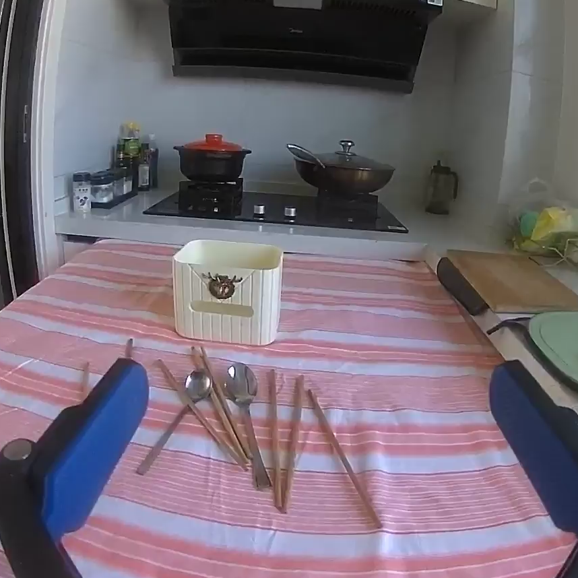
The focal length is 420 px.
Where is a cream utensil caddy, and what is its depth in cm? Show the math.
Pixel: (224, 284)
Opposite edges: (173, 288), (279, 296)
Size in the image = √((279 - 173)² + (296 - 288)²) = 106 px
Physical size ≈ 15.9 cm
Depth = focal length · physical size / size in the image = 420 · 15.9 / 106 = 63.0 cm
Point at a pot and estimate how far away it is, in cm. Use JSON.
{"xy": [344, 172], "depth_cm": 117.5}
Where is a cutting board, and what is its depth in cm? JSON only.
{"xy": [512, 284], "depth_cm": 74.0}
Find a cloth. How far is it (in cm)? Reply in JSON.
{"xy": [190, 558], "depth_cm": 25.0}
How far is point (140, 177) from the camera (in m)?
1.41
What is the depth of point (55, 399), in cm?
40.8
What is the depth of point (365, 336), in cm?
66.3
